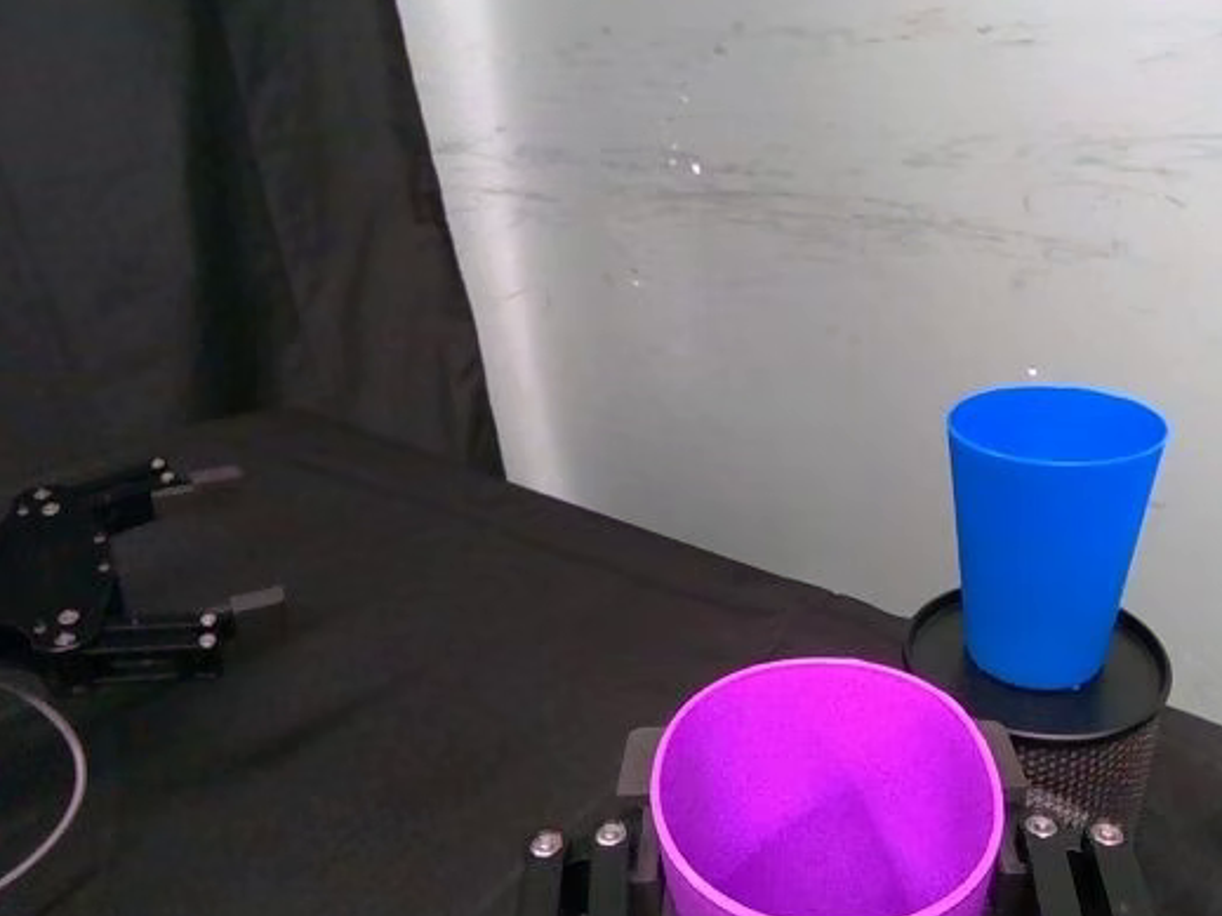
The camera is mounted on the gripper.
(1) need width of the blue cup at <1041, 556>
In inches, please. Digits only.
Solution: 2.0
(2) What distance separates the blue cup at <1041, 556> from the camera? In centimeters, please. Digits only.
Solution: 26.1
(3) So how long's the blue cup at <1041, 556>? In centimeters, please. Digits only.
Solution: 9.5
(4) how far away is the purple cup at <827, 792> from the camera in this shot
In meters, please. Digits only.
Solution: 0.165
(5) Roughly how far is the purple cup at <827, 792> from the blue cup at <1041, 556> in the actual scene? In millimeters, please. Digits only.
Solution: 122
